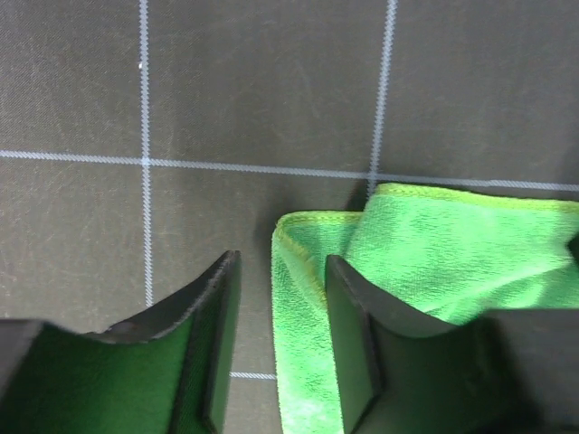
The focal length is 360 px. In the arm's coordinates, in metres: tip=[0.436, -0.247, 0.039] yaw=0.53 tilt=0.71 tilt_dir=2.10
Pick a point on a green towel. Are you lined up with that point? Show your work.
Green towel: at (457, 253)
Going straight down, the gripper lands at: (282, 255)
Offset right in the image ~ 0.078 m
Offset up in the image ~ 0.001 m
Image right, in the arm's axes = (cos(yaw), sin(yaw)) = (cos(0.53), sin(0.53)) = (0.863, 0.506)
Image up, in the arm's axes = (-sin(yaw), cos(yaw)) = (-0.506, 0.863)
Move = offset right * image right + offset up * image up = 0.078 * (0.863, 0.506) + 0.001 * (-0.506, 0.863) = (0.067, 0.040) m
Goal = tip + move = (0.436, -0.247) + (0.067, 0.040) = (0.503, -0.207) m
Distance to move = sqrt(0.067**2 + 0.040**2) = 0.078 m
Lined up (within 0.02 m)? 0.078 >= 0.02, so no
